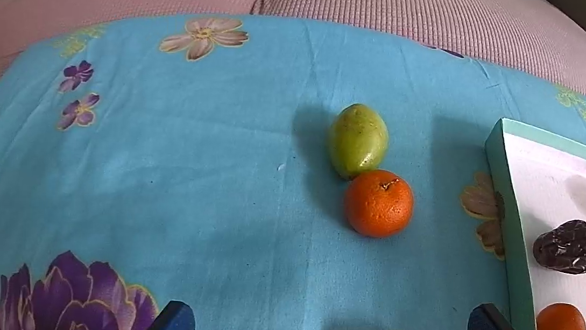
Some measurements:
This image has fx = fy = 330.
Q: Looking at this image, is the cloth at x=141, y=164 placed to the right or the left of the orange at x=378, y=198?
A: left
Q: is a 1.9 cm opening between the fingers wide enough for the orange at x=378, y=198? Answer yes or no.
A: No.
